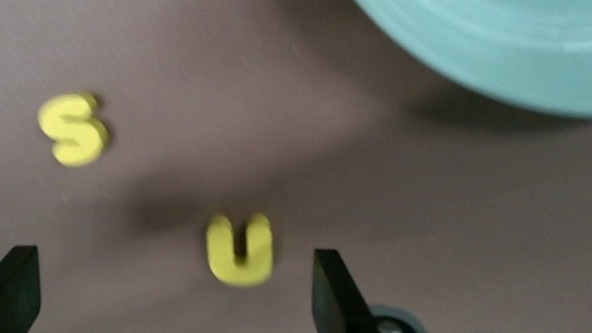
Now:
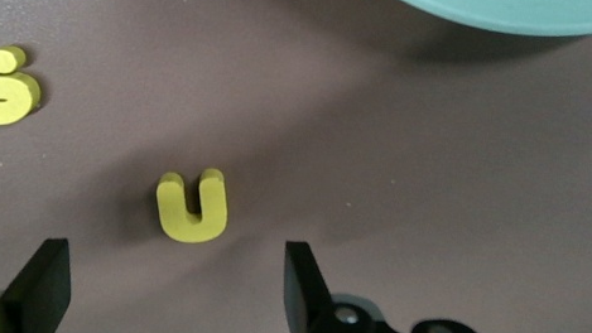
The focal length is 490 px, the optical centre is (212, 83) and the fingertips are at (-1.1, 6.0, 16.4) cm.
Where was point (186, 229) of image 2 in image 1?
[234, 272]
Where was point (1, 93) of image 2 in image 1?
[73, 135]
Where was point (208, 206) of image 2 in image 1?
[254, 249]
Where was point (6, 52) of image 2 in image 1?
[80, 98]
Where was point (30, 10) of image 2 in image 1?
[102, 58]
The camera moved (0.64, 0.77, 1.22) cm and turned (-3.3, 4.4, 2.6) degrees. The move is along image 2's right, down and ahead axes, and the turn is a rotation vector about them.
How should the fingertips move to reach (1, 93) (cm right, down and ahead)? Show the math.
In image 1: (73, 135)
Lens distortion: small
Without the rotation = (73, 135) rotated by (3.3, -4.4, -2.6) degrees = (34, 115)
Parallax in x = 34 − 1 = 33 px
Pixels from centre = 34 − 212 = -178 px
Depth = (focal length × move right − pixels from centre × move ahead) / parallax = (490 × 0.64 − (-178) × 1.22) / 33 = (313.6 − (-217.16)) / 33 = 530.76 / 33 = 16.1 cm
Right of the camera = (x − centre x) × depth / focal length = (1 − 212) × 16.1 / 490 = -6.9 cm
Down from the camera = (y − centre y) × depth / focal length = (93 − 83) × 16.1 / 490 = 0.3 cm
Offset = (right, down, depth) − fingertips = (-6.9, 0.3, 16.1) − (-1.1, 6.0, 16.4) = (-5.8, -5.7, -0.3) cm
Between the fingers? no
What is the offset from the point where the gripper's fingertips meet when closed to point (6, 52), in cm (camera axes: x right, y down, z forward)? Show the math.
In image 1: (80, 98)
Lens distortion: small
Without the rotation = (80, 98) rotated by (3.3, -4.4, -2.6) degrees = (39, 77)
Parallax in x = 39 − 6 = 33 px
Pixels from centre = 39 − 212 = -173 px
Depth = (focal length × move right − pixels from centre × move ahead) / parallax = (490 × 0.64 − (-173) × 1.22) / 33 = (313.6 − (-211.06)) / 33 = 524.66 / 33 = 15.9 cm
Right of the camera = (x − centre x) × depth / focal length = (6 − 212) × 15.9 / 490 = -6.7 cm
Down from the camera = (y − centre y) × depth / focal length = (52 − 83) × 15.9 / 490 = -1.0 cm
Offset = (right, down, depth) − fingertips = (-6.7, -1.0, 15.9) − (-1.1, 6.0, 16.4) = (-5.6, -7.0, -0.5) cm
Between the fingers? no
